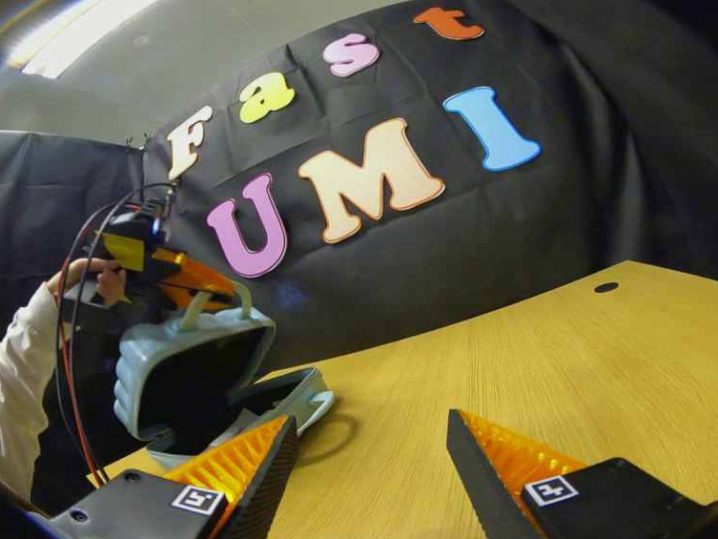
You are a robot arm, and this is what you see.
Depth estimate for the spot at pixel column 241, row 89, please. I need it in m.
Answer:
1.025 m
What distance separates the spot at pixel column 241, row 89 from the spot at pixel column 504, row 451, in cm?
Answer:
146.1 cm
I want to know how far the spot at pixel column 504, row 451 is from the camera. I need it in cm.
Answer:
9.1 cm
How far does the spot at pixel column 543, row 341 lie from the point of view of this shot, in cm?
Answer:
41.2 cm
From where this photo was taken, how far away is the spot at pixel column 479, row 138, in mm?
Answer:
718 mm
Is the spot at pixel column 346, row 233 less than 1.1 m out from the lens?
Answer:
yep
